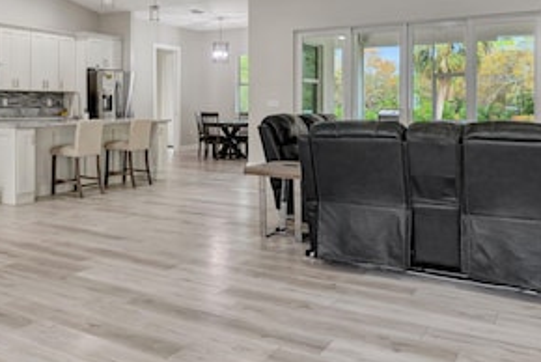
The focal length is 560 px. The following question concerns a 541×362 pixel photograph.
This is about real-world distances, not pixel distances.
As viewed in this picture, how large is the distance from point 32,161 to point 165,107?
6.64 metres

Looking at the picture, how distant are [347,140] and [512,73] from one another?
469 centimetres

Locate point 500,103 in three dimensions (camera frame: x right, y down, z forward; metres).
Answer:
(3.00, -1.04, 7.39)

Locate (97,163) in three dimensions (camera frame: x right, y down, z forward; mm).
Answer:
(-2164, -239, 6945)

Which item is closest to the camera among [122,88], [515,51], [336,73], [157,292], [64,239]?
[157,292]

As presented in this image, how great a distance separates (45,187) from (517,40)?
20.2ft

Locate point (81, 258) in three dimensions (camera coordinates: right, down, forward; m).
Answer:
(-1.35, 0.53, 4.01)

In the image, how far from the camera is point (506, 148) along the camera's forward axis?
10.3 feet

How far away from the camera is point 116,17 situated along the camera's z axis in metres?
10.7

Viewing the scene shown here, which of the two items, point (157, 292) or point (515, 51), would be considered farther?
point (515, 51)

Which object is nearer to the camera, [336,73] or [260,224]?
[260,224]

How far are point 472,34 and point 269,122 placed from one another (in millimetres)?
3847

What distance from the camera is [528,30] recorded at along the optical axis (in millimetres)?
7140

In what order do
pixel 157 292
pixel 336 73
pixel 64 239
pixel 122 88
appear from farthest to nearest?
pixel 122 88
pixel 336 73
pixel 64 239
pixel 157 292

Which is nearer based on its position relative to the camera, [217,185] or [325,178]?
[325,178]

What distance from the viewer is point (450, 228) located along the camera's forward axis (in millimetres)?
3493

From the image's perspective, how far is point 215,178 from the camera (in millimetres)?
8194

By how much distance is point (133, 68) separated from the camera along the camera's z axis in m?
10.8

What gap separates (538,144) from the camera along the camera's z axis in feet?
10.1

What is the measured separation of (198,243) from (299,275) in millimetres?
1075

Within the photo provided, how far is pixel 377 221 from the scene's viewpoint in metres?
3.65

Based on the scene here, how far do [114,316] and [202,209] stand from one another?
2869 millimetres

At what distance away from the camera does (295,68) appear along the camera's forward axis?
873 cm
